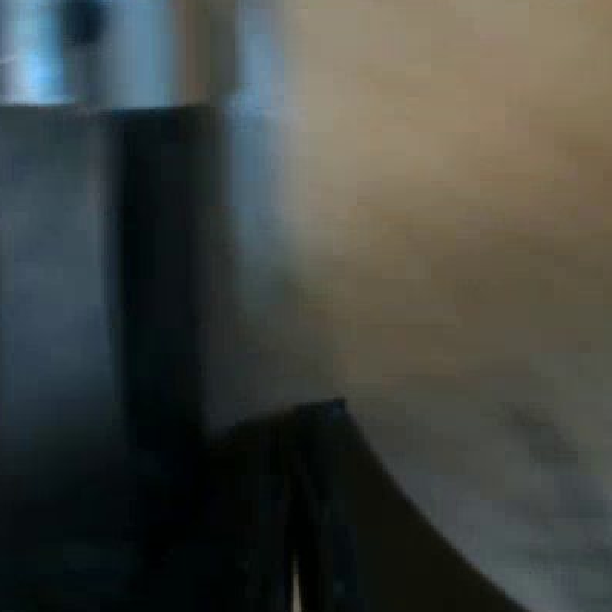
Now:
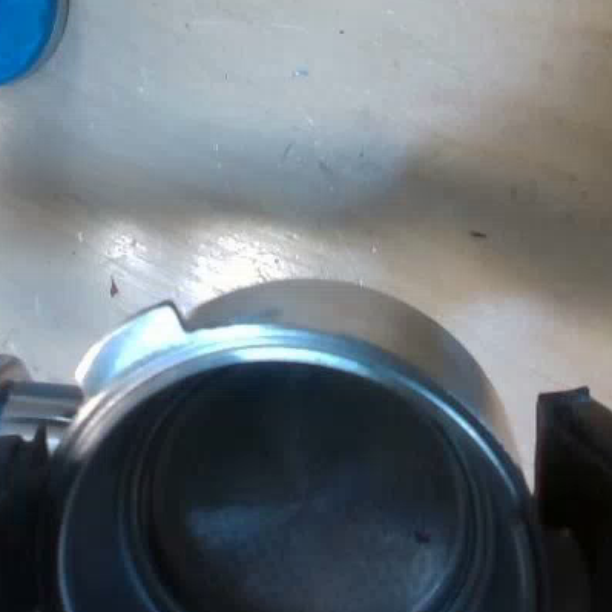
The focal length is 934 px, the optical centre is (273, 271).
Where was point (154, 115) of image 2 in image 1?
out of view
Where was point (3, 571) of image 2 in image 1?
on the gripper
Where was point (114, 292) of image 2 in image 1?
out of view
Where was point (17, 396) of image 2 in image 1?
moved
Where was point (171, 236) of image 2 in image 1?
out of view
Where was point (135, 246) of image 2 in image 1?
out of view
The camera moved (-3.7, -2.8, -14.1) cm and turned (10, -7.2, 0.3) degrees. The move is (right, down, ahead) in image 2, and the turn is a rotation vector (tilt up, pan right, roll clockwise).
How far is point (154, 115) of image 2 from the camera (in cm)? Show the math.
Match in image 1: out of view, so can't triangulate
Estimated depth ≈ 25.3 cm
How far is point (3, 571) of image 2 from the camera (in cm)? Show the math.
Match in image 1: it moves with the camera, so can't triangulate
Estimated depth ≈ 9.3 cm
